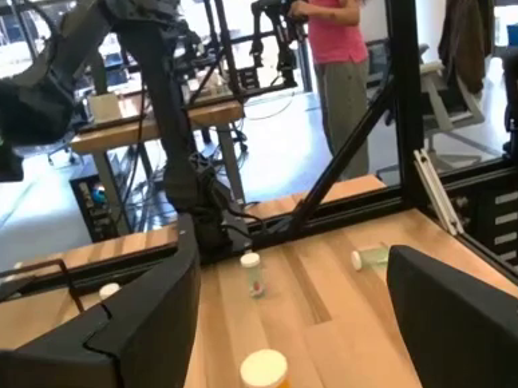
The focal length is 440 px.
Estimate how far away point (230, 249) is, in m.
0.73
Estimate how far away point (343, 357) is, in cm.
49.0
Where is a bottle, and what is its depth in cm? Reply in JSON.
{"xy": [250, 261], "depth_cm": 61.0}
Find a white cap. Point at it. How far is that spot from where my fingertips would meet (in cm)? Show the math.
Where the fingertips would meet: at (293, 267), depth ~ 11.0 cm
White cap: at (265, 365), depth ~ 41.4 cm
Forward = object depth - fingertip depth = 41.4 - 11.0 = 30.4 cm
Right of the fingertips ~ 0.2 cm
Down from the fingertips ~ 14.8 cm
Total distance = sqrt(forward**2 + right**2 + down**2) = sqrt(30.4**2 + 0.2**2 + 14.8**2) = 33.8 cm
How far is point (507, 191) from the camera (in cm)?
78.4
